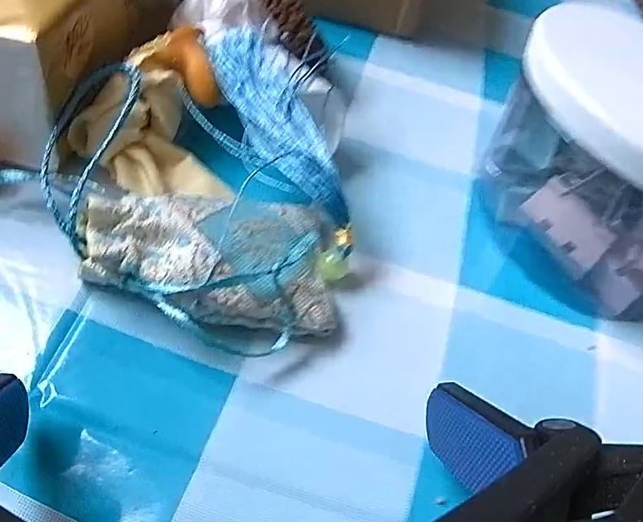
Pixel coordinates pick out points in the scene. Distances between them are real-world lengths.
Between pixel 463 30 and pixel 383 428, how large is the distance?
0.781 ft

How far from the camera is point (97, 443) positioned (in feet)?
0.50

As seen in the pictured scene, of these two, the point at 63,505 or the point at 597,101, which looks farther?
the point at 597,101

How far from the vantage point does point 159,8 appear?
0.806 feet

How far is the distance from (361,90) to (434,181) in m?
0.06

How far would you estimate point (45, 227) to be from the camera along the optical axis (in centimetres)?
19.3

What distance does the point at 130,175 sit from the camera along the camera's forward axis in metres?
0.20

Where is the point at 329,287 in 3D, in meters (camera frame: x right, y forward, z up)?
(0.003, 0.197, -0.008)

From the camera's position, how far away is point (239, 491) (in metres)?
0.15

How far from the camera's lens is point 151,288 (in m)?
0.16

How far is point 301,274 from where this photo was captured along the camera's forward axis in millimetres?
177

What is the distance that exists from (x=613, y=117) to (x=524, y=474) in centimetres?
12.4

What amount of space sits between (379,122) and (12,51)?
0.486 feet

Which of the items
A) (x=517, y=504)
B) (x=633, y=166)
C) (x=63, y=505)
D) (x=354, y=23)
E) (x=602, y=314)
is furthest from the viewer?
(x=354, y=23)

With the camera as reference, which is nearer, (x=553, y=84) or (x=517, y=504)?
(x=517, y=504)

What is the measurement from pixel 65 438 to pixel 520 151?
0.580 ft

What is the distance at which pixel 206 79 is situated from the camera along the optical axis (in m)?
0.21

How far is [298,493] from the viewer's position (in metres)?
0.15

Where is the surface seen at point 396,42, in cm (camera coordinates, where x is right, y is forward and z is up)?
(4.0, 30.0, 11.0)

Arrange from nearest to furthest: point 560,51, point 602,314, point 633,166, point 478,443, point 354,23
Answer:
point 478,443 < point 633,166 < point 560,51 < point 602,314 < point 354,23

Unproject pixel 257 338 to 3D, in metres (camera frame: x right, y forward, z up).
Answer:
(-0.018, 0.180, -0.023)

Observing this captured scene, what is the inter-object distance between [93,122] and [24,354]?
0.08 metres

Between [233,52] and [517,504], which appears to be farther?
[233,52]
